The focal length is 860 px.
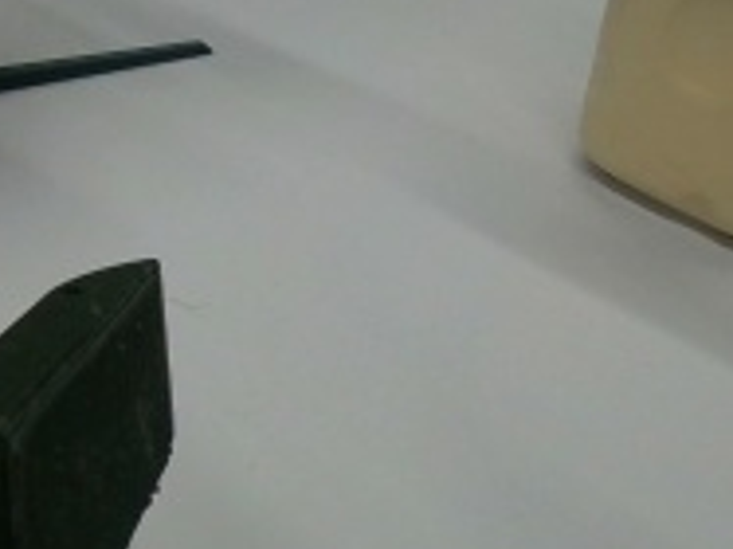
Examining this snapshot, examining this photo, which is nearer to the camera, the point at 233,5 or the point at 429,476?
the point at 429,476

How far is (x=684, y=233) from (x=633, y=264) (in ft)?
0.088

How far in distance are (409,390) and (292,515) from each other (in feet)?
0.150

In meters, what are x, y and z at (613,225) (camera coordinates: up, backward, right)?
(0.016, -0.272, 0.080)

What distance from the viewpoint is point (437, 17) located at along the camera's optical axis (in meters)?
0.378

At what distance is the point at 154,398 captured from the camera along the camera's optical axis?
3.61 inches

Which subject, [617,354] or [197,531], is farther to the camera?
[617,354]

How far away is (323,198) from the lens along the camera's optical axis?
0.272m

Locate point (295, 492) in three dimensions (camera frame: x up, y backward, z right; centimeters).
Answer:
(-4.8, -19.0, -1.5)

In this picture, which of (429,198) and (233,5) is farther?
(233,5)

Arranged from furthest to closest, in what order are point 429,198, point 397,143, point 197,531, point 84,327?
point 397,143
point 429,198
point 197,531
point 84,327

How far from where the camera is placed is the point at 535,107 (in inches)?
12.79

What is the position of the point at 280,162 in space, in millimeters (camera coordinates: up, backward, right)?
(37, -285, -28)

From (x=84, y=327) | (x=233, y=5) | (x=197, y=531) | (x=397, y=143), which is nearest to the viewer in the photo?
(x=84, y=327)

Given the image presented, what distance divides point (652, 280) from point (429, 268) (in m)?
0.068

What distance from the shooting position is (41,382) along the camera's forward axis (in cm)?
7.1

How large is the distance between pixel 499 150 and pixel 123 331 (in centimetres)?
23.4

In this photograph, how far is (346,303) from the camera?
236mm

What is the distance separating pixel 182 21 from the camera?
356mm

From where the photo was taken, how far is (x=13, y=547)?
2.58 inches

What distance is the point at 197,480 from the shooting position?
0.191 meters

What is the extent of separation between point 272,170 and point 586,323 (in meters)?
0.113

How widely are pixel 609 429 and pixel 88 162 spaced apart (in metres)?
0.180
